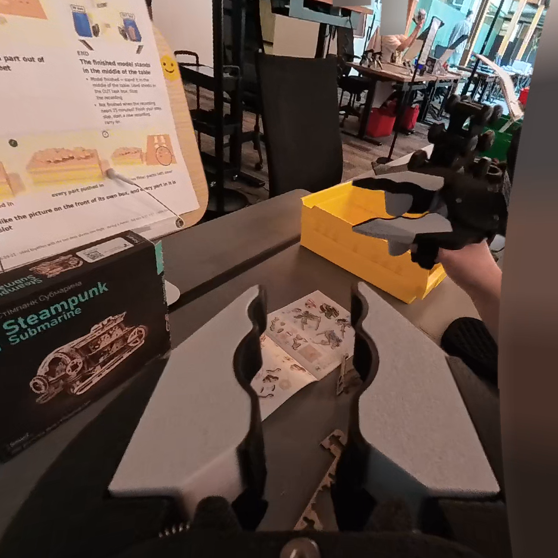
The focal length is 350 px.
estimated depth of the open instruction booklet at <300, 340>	51.7 cm
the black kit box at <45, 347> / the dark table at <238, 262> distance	38.7 cm
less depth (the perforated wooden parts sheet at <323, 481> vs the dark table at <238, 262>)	the perforated wooden parts sheet
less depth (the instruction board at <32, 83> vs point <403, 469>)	point <403, 469>
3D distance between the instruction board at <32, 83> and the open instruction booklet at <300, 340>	40.3 cm
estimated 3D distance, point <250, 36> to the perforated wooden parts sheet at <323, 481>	299.9 cm
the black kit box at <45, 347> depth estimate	32.1 cm
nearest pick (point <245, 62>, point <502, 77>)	point <502, 77>
